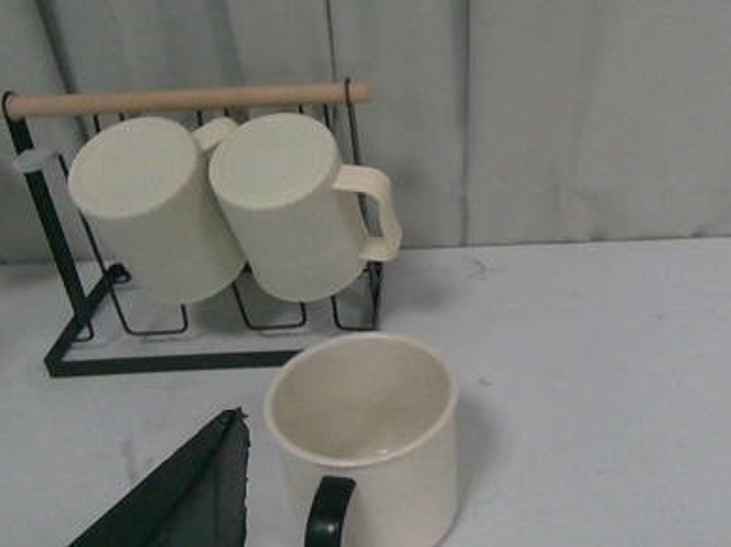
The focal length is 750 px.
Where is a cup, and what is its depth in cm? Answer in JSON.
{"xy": [359, 410], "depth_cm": 43.7}
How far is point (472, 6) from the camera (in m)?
0.509
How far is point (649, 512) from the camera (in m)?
0.408
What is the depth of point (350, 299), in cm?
57.2
